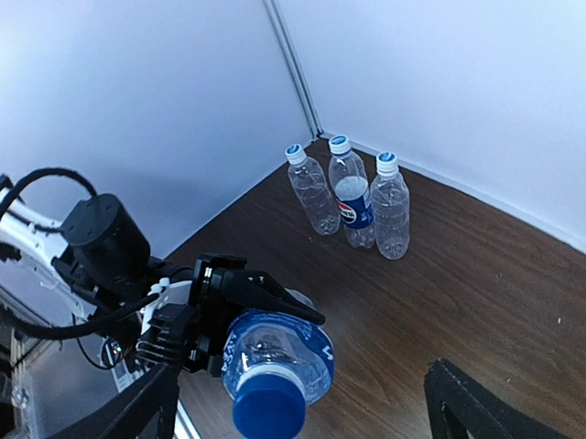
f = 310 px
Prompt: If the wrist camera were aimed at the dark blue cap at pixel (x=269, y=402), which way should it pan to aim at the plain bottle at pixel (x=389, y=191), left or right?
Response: right

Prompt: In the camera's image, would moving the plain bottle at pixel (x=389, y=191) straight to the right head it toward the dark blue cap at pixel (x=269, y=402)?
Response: no

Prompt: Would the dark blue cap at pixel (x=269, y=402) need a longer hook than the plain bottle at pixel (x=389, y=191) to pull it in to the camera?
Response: no

